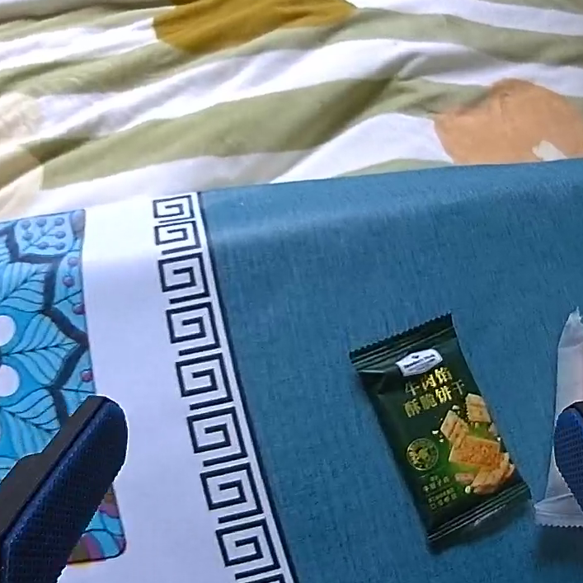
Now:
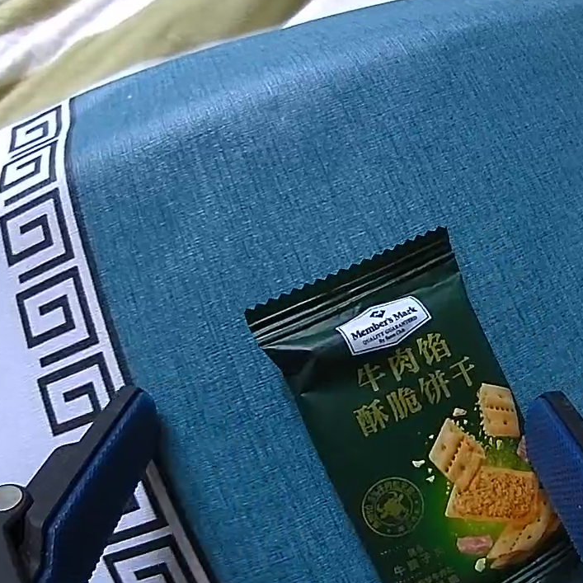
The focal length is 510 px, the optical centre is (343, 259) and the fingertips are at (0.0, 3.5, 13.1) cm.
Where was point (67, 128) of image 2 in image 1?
[199, 213]
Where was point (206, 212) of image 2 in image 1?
[294, 286]
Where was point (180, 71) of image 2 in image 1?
[274, 194]
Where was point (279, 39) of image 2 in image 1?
[338, 187]
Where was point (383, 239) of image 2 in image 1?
[390, 318]
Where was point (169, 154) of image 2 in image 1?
[274, 248]
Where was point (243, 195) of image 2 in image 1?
[315, 280]
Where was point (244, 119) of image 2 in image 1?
[320, 237]
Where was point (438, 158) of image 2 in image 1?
[423, 279]
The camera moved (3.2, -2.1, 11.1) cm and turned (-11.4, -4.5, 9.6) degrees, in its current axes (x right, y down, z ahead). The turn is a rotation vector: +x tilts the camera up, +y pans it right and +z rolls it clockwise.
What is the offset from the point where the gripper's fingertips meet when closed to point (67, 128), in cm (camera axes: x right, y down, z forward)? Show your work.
Same point in image 1: (199, 213)
Lens distortion: too large to triangulate
Depth by eye ≈ 15.3 cm
Right of the camera ≈ -9.5 cm
Down from the camera ≈ -4.5 cm
From the fingertips = (right, down, depth) - fingertips = (-9.5, -4.5, 15.3) - (0.0, 3.5, 13.1) = (-9.5, -8.0, 2.2) cm
If I closed now, would that point be between the fingertips? no
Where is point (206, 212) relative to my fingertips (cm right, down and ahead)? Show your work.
Same point in image 1: (294, 286)
Lens distortion: small
Without the rotation = (294, 286) rotated by (11.4, 4.5, -9.6) degrees = (331, 189)
Disparity in x = 331 - 206 = 125 px
Pixels from centre = 331 - 343 = -12 px
Depth = (focal length × move right - pixels from centre × move ahead) / disparity = (510 × 3.2 - (-12) × 11.1) / 125 = (1632 - (-133.2)) / 125 = 1765.2 / 125 = 14.1 cm
Right of the camera = (x - centre x) × depth / focal length = (206 - 343) × 14.1 / 510 = -3.8 cm
Down from the camera = (y - centre y) × depth / focal length = (212 - 259) × 14.1 / 510 = -1.3 cm
From the fingertips = (right, down, depth) - fingertips = (-3.8, -1.3, 14.1) - (0.0, 3.5, 13.1) = (-3.8, -4.8, 1.0) cm
If I closed now, would that point be between the fingertips? no
